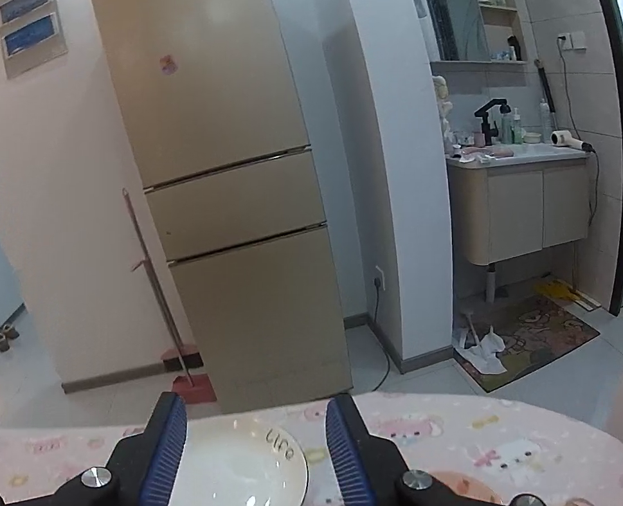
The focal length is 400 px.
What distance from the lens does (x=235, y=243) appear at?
1.197 m

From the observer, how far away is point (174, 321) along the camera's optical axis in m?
1.515

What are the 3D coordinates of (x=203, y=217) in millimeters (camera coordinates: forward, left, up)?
(1154, 320, 110)

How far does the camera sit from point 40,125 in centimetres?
134.1

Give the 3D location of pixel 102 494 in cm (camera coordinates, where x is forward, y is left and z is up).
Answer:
(6.0, 4.1, -4.8)

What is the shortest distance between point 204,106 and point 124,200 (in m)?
0.624

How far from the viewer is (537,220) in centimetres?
147.4

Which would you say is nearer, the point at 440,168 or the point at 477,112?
the point at 440,168

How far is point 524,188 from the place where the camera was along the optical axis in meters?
1.405

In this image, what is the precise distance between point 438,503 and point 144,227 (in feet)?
4.888

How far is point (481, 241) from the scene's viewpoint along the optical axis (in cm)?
146.1

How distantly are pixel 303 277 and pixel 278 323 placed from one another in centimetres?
17.9

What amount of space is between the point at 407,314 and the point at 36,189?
1647 millimetres

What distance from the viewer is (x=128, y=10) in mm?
918

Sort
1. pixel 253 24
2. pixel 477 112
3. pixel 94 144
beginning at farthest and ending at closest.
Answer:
1. pixel 477 112
2. pixel 94 144
3. pixel 253 24

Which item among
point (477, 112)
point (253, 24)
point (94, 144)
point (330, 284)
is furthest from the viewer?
point (477, 112)

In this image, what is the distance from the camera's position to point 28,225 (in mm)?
1448

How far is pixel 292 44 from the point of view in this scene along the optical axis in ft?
4.960

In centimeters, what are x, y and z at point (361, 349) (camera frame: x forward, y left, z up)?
(178.8, -23.9, -43.9)

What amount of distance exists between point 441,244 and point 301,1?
45.31 inches

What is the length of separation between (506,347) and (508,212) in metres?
0.595

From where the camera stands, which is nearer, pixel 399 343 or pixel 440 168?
pixel 440 168
